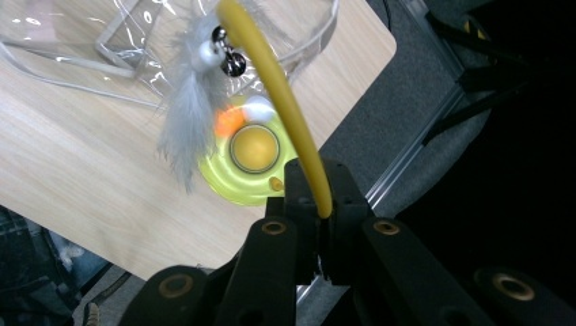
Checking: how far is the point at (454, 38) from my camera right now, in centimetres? 129.8 centimetres
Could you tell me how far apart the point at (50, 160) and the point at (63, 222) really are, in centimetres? 9.1 centimetres
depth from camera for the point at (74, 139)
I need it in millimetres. 412 millimetres
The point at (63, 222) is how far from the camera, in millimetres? 425 millimetres
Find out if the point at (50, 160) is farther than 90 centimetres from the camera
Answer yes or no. No
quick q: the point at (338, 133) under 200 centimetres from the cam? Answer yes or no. Yes
